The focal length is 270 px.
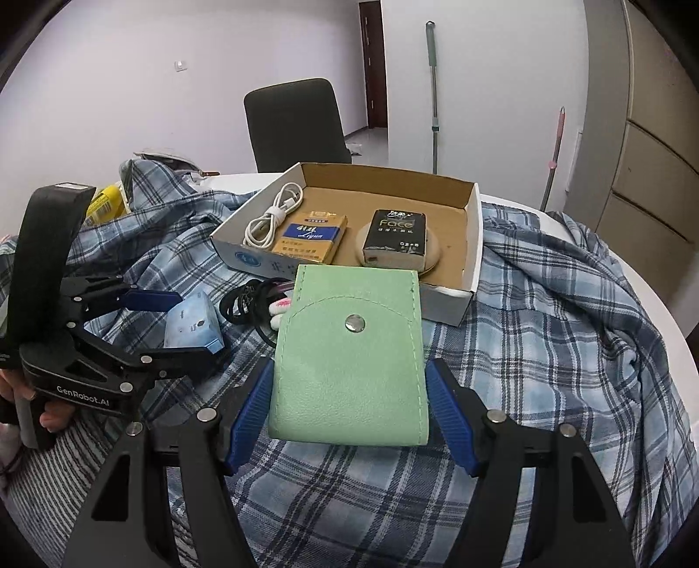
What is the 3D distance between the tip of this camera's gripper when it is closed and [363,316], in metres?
0.025

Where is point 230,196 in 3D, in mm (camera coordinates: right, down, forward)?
(-163, -132, 330)

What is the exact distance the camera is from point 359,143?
3.033 metres

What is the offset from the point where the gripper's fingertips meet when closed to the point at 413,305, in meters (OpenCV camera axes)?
(0.033, -0.029, 0.010)

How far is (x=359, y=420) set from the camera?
0.104m

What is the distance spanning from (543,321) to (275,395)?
21.5 cm

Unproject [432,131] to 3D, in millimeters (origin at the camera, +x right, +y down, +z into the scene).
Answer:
(402, -768, 1078)

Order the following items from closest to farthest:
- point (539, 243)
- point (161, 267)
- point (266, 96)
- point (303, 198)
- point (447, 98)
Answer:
point (539, 243) < point (161, 267) < point (303, 198) < point (266, 96) < point (447, 98)

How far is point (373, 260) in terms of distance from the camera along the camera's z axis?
211 mm

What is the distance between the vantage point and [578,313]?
0.184 metres

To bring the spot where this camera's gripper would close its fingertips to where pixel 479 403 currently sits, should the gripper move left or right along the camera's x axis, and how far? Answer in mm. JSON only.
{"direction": "right", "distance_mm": 45}

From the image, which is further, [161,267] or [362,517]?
[161,267]

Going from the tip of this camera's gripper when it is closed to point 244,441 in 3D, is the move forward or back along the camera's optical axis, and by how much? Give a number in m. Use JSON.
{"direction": "back", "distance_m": 0.056}

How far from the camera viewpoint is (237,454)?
0.065 m

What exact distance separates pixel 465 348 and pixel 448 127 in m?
1.238

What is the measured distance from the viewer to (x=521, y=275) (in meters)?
0.227

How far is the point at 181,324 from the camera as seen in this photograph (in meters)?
0.173

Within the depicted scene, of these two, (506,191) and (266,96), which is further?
(506,191)

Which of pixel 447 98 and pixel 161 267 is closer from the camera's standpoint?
pixel 161 267

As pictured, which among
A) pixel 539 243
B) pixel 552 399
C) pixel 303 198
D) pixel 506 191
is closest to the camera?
pixel 552 399

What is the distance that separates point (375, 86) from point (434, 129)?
2.941m

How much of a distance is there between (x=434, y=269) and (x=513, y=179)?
1195 mm

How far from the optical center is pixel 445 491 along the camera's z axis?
0.113m

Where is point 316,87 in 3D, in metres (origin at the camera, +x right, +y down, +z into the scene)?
(-0.116, -0.747, 0.766)

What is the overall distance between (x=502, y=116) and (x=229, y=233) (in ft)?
4.063

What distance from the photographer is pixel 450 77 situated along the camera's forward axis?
2.773ft

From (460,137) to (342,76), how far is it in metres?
2.577
